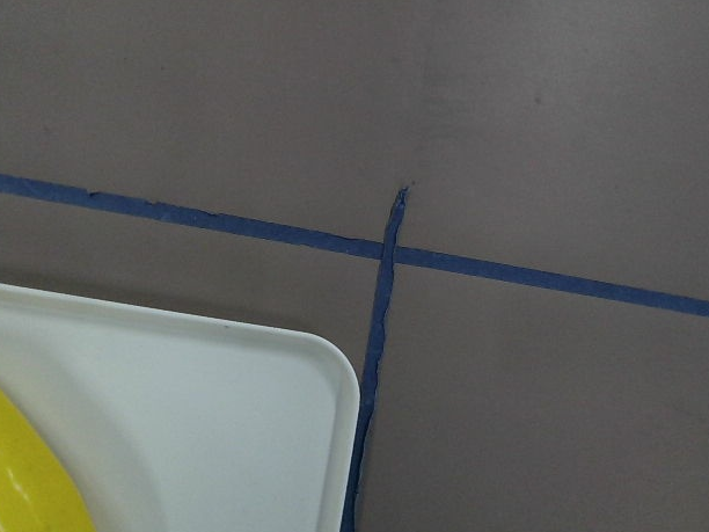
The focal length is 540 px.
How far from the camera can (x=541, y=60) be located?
339 millimetres

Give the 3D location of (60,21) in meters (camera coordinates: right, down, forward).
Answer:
(-0.165, -0.137, 0.304)

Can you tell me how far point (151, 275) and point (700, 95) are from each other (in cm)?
35.9

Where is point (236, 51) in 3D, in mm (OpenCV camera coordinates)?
(-68, -124, 314)

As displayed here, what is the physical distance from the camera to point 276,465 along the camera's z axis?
0.282m

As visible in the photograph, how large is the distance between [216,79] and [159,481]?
0.221 meters

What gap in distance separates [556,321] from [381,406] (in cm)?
11.5

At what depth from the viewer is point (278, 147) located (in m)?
0.309

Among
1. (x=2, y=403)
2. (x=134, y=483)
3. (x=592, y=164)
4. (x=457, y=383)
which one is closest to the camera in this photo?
(x=2, y=403)

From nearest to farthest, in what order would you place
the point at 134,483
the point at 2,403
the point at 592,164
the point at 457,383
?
the point at 2,403 < the point at 134,483 < the point at 457,383 < the point at 592,164

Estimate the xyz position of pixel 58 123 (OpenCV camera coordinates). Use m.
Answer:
(-0.162, -0.078, 0.296)

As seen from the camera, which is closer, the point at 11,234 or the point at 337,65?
the point at 11,234

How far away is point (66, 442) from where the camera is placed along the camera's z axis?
0.272m

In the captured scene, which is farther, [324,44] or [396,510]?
[324,44]

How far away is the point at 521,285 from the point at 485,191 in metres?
0.060

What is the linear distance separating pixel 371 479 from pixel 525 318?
127 millimetres

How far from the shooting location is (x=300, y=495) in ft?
0.923

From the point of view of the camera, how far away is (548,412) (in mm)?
308

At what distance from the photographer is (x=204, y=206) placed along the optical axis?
299 mm

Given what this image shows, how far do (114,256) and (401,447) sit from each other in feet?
0.613

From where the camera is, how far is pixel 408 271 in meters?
0.309

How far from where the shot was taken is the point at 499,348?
0.310 metres

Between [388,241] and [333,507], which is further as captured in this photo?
[388,241]
